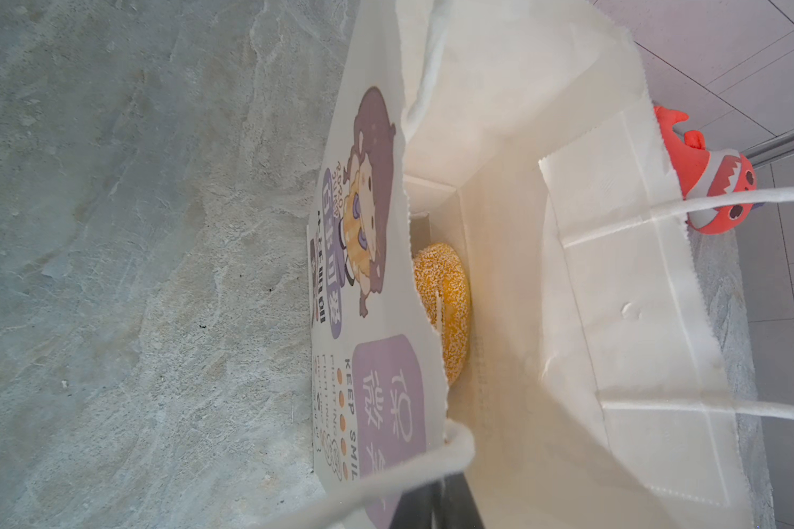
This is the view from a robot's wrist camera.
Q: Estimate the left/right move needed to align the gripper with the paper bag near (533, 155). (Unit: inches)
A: Right 2.6 in.
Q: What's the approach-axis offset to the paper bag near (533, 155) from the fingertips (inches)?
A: 7.0 in.
